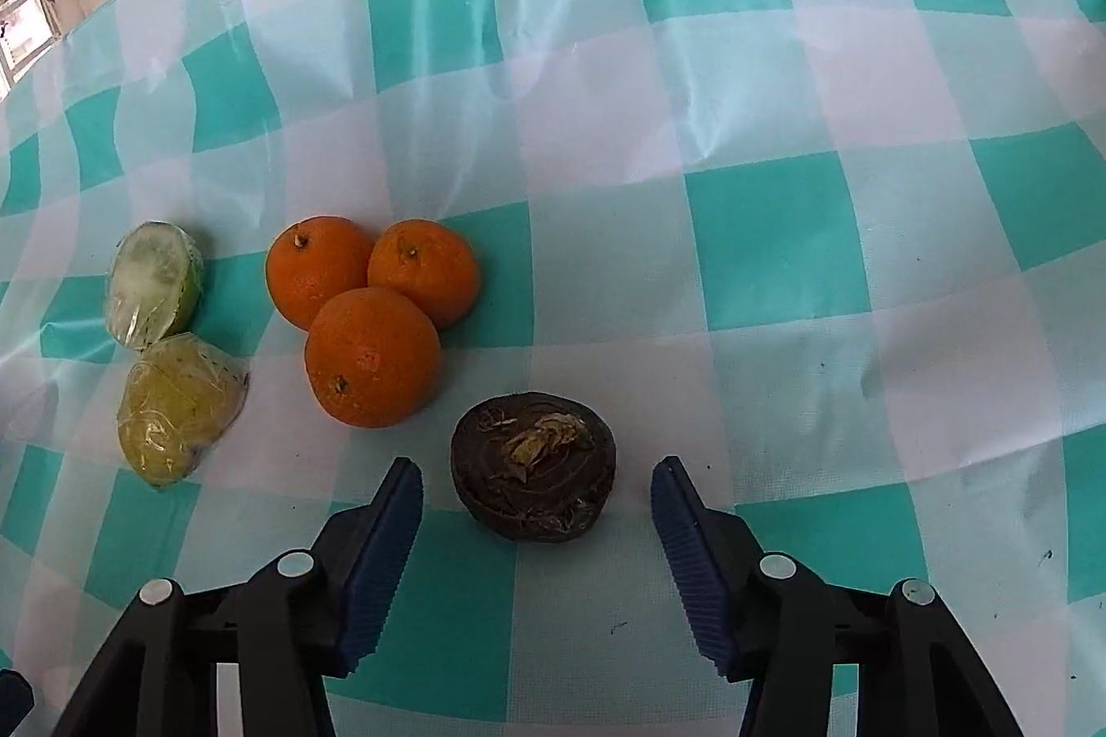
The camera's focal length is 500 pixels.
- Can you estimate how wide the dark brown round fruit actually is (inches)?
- 1.6 in
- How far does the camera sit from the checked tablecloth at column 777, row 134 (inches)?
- 5.8 in
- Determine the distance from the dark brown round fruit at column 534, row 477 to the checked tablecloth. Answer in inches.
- 5.4 in
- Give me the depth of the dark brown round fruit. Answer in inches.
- 4.4 in
